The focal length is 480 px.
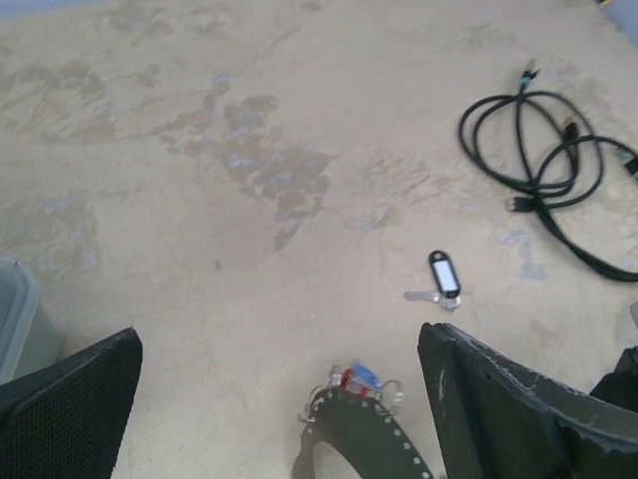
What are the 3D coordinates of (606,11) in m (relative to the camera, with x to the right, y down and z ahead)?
(0.428, -0.340, 0.722)

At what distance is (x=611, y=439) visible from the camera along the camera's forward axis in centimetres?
6.5

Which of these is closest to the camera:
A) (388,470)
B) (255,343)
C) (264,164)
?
(388,470)

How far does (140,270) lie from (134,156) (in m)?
0.114

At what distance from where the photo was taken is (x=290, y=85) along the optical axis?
514 millimetres

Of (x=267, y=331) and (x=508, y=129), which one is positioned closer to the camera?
(x=267, y=331)

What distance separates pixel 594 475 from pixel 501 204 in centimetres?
46.6

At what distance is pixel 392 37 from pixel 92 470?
1.864 feet

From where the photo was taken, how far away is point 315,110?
0.506m

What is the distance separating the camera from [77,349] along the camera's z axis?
36.4 centimetres

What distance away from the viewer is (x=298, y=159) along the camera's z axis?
0.476m

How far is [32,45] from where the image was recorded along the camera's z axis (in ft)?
1.561

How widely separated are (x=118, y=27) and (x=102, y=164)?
0.172 meters

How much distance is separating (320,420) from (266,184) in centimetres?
22.4

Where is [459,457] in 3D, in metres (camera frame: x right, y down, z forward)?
(0.034, 0.054, 0.116)

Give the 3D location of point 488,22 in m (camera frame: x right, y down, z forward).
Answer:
(0.216, -0.276, 0.618)

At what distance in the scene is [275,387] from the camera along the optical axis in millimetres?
380

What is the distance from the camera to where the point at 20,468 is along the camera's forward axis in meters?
0.080

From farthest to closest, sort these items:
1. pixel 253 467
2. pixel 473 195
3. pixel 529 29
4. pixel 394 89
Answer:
pixel 529 29 > pixel 394 89 > pixel 473 195 > pixel 253 467

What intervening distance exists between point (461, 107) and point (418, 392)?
32.3cm

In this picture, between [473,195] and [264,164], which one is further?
[473,195]

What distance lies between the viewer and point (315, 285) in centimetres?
42.3

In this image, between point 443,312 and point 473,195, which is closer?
point 443,312
